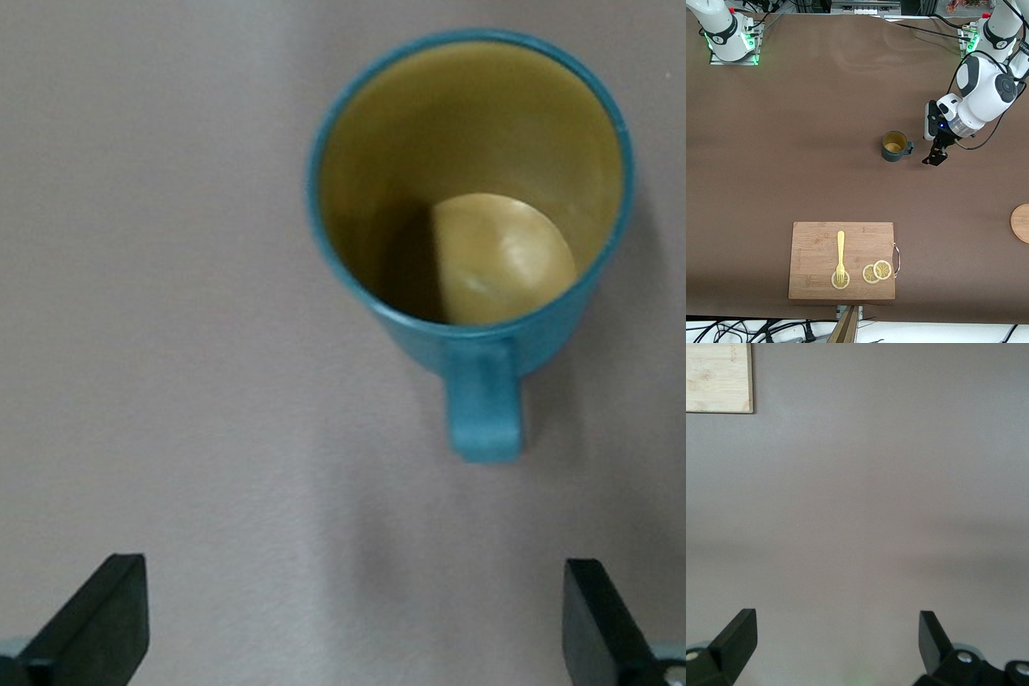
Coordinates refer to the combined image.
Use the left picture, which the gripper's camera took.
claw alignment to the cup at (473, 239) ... 4 centimetres to the right, 8 centimetres up
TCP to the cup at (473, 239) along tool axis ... 10 centimetres
